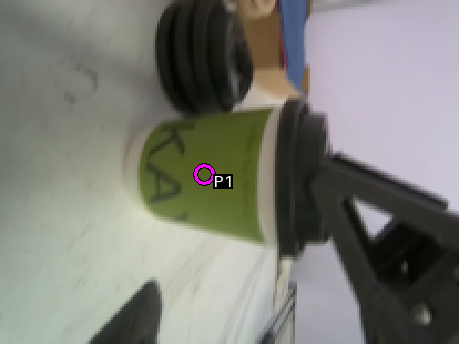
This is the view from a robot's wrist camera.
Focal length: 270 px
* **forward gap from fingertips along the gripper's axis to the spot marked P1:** 0.059 m
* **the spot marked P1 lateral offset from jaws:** left 0.033 m
